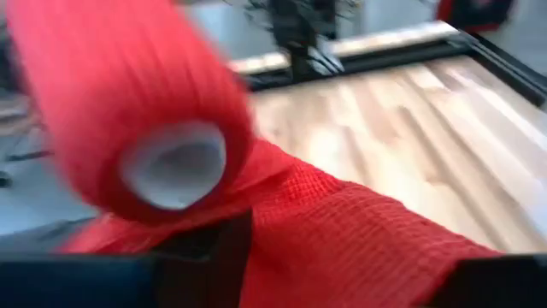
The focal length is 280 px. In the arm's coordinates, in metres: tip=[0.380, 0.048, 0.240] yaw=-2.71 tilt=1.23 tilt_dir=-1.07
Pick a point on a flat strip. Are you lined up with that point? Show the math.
Flat strip: pixel (359, 231)
Going straight down, the gripper lands: below the picture
Error right in the picture ≈ 0.018 m
Error up in the picture ≈ -0.021 m (measured in the arm's xy plane; from this camera angle, the point appears above the landing spot)
Picture right, in the arm's axes = (cos(yaw), sin(yaw)) = (cos(-2.71), sin(-2.71)) = (-0.908, -0.418)
Picture up, in the arm's axes = (-sin(yaw), cos(yaw)) = (0.418, -0.908)
Move = error right × picture right + error up × picture up = 0.018 × (-0.908, -0.418) + (-0.021) × (0.418, -0.908) = (-0.025, 0.012) m
New position = tip + move = (0.380, 0.048) + (-0.025, 0.012) = (0.355, 0.060) m
Length of the move = √((-0.025)² + 0.012²) = 0.028 m
Lined up (within 0.02 m)? 0.028 ≥ 0.02, so no
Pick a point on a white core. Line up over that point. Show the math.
White core: pixel (170, 162)
Going straight down, the gripper lands: below the picture
Error right in the picture ≈ -0.028 m
Error up in the picture ≈ -0.021 m (measured in the arm's xy plane; from this camera angle, the point appears above the landing spot)
Picture right, in the arm's axes = (cos(yaw), sin(yaw)) = (cos(-2.71), sin(-2.71)) = (-0.908, -0.418)
Picture up, in the arm's axes = (-sin(yaw), cos(yaw)) = (0.418, -0.908)
Move = error right × picture right + error up × picture up = -0.028 × (-0.908, -0.418) + (-0.021) × (0.418, -0.908) = (0.017, 0.031) m
New position = tip + move = (0.380, 0.048) + (0.017, 0.031) = (0.397, 0.079) m
Length of the move = √(0.017² + 0.031²) = 0.035 m
Lined up already (within 0.02 m)? 0.035 ≥ 0.02, so no
